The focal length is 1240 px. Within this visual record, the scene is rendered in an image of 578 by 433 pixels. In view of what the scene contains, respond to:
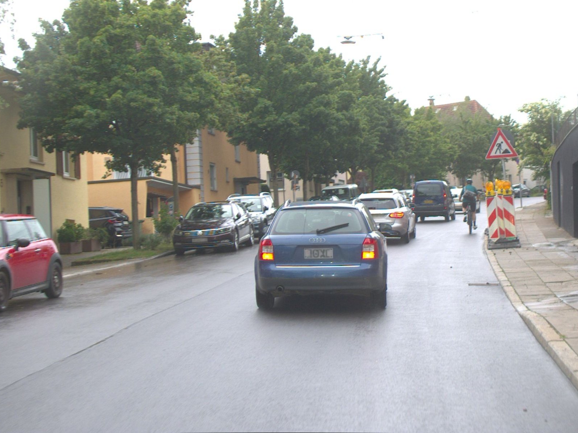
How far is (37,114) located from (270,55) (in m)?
24.4

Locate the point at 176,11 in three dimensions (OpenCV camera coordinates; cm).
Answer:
(-334, -607, 3681)

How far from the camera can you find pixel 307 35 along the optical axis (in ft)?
195

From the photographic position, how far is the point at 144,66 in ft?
116

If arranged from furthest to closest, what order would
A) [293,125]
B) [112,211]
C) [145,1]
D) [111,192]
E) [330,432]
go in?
1. [293,125]
2. [111,192]
3. [112,211]
4. [145,1]
5. [330,432]

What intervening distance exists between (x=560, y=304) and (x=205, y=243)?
20470mm

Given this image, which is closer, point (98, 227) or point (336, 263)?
point (336, 263)

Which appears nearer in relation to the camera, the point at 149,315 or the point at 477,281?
the point at 149,315

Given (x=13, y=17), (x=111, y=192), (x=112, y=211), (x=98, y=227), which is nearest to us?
(x=13, y=17)

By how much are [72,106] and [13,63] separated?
5160 mm

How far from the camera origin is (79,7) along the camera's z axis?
3682 cm

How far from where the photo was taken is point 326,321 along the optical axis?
14770 millimetres

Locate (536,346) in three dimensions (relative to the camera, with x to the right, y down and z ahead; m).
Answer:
(2.35, 1.22, 11.76)

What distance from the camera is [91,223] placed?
139ft

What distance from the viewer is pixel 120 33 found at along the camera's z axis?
3541 centimetres

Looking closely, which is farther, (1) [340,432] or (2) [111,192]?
(2) [111,192]

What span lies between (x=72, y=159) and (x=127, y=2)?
810cm

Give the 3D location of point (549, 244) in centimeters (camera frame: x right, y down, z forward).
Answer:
(599, 65, 2856)

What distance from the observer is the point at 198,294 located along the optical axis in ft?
59.3

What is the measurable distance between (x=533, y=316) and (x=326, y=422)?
685cm

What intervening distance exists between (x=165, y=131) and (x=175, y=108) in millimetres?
734

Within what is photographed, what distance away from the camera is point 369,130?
232 feet

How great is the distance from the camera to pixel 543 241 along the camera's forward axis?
101 ft
